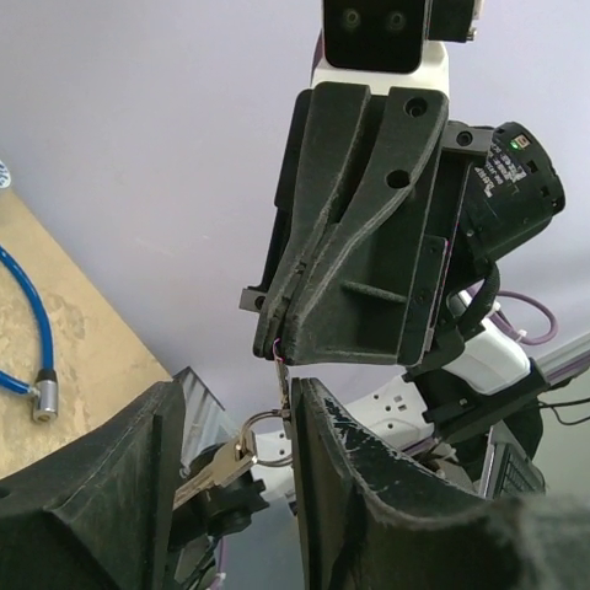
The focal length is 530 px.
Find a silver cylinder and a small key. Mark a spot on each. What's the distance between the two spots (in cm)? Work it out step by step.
Silver cylinder: pixel (46, 398), depth ~ 55.2 cm
Small key: pixel (234, 460), depth ~ 52.8 cm
Difference in the image plane ~ 20.7 cm
Depth difference = 55.2 - 52.8 = 2.4 cm
Straight-line distance = sqrt(difference in the image plane**2 + depth difference**2) = sqrt(20.7**2 + 2.4**2) = 20.8 cm
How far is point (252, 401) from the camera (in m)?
0.891
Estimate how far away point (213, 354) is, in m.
0.863
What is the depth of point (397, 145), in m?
0.185
